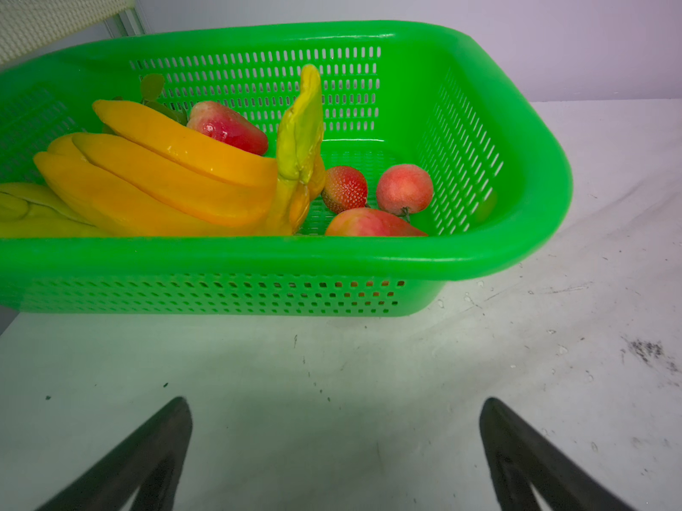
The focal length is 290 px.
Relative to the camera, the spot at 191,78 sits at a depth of 278 mm.
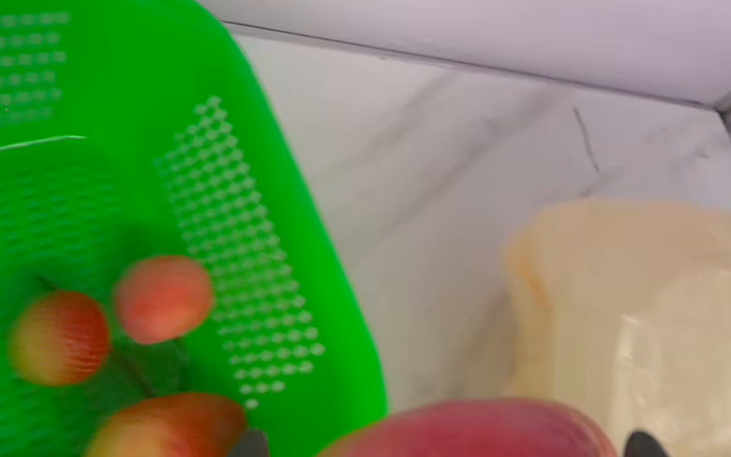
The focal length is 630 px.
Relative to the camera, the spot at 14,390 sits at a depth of 317 mm.
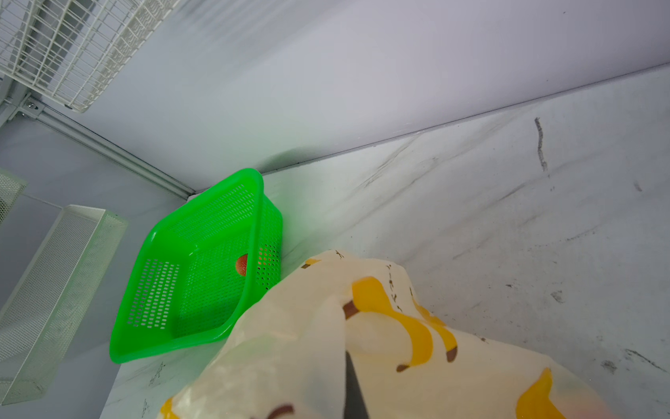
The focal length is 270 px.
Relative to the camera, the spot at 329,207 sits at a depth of 454 mm.
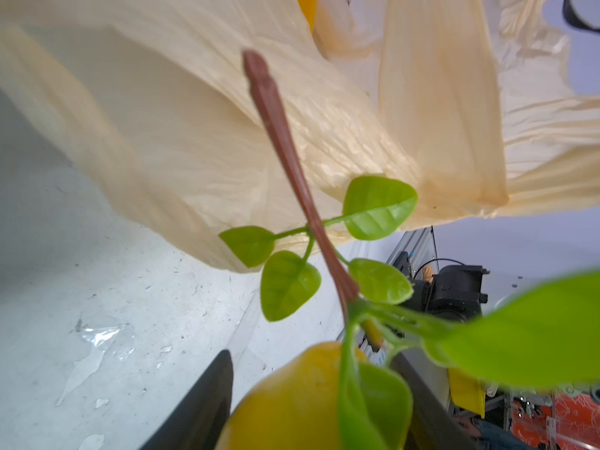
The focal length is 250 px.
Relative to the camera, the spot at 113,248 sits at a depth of 161 mm.
